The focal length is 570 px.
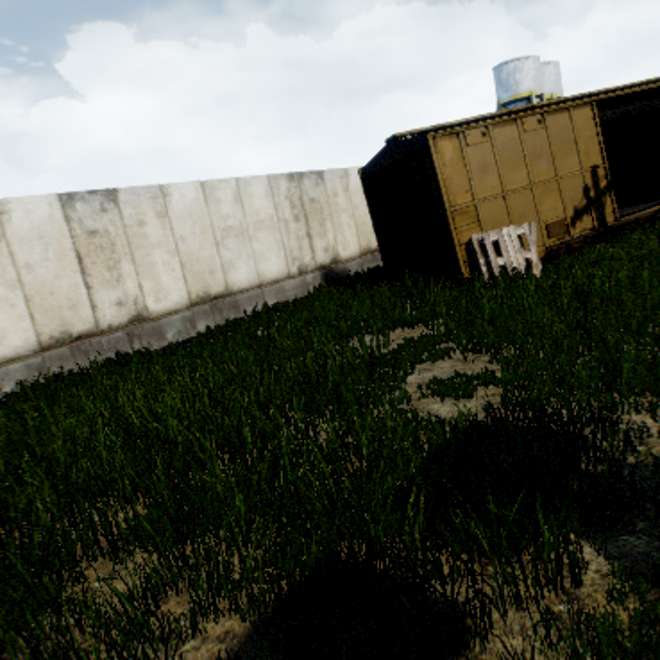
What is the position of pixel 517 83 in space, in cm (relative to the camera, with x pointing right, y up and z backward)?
(1657, 2180, -5063)

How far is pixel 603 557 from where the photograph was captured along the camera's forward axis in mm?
3264

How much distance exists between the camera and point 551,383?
564cm

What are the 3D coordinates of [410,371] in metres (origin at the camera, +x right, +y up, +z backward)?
(1.11, -0.57, -7.89)

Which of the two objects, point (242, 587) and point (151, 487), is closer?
point (242, 587)

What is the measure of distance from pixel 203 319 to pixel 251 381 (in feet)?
22.0

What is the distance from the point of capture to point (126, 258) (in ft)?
41.5

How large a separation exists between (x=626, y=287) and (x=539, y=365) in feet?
10.8

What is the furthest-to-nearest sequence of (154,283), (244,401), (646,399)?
1. (154,283)
2. (244,401)
3. (646,399)

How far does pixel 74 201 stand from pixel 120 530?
924 centimetres

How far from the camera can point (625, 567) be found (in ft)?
10.1

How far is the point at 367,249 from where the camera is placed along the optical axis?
64.7 ft

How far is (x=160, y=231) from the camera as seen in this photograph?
13.3 m

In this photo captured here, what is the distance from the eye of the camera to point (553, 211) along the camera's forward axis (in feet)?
45.2

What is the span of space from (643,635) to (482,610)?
28.0 inches

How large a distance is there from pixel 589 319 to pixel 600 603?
511cm

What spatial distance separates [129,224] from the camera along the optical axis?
41.8ft

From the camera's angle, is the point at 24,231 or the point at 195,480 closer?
the point at 195,480

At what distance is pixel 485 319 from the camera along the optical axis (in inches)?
362

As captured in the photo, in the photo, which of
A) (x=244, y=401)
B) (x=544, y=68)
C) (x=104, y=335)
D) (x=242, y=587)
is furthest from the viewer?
(x=544, y=68)

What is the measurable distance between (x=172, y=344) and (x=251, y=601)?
378 inches

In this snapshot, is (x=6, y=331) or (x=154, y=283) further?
(x=154, y=283)

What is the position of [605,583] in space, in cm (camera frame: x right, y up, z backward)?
(151, -139, -311)
